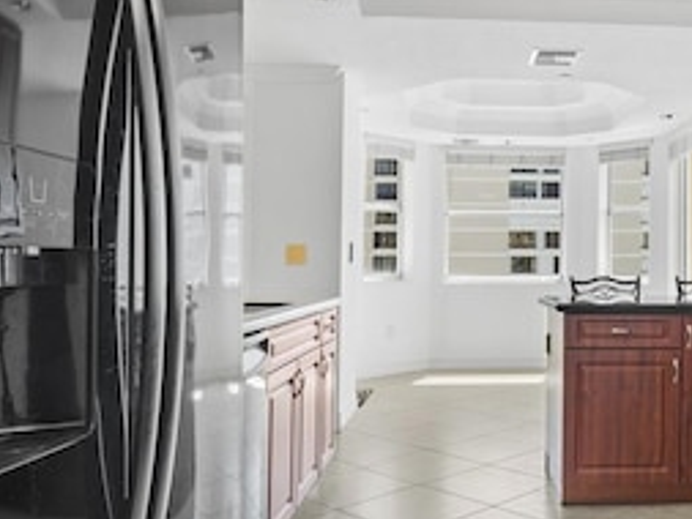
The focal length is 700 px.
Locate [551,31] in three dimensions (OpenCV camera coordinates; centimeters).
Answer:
(122, -134, 402)

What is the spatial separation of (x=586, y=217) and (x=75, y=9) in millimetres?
7120

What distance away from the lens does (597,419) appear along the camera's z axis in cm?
318

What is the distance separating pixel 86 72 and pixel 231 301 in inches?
25.3

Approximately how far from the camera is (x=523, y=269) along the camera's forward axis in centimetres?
783

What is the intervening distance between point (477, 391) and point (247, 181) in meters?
2.89

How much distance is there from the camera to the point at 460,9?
394cm

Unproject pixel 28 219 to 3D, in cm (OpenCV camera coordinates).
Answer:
(-32, -4, 87)

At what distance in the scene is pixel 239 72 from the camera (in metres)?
1.61

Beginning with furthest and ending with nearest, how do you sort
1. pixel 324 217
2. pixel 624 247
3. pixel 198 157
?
pixel 624 247 > pixel 324 217 > pixel 198 157

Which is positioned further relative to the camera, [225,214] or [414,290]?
[414,290]

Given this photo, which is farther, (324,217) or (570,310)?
(324,217)

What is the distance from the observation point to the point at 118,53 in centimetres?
102

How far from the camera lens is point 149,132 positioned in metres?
1.02

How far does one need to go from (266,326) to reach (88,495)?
1643 millimetres

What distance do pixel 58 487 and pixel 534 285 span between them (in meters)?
7.25

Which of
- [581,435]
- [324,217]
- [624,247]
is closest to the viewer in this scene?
[581,435]

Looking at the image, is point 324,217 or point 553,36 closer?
point 553,36

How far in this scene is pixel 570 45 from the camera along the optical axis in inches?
166

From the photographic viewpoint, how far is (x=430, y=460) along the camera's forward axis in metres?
4.22

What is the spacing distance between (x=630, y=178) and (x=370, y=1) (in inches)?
168

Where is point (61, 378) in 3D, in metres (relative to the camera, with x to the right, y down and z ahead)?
(-0.32, 0.15, 0.96)

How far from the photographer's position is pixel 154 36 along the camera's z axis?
1.07m
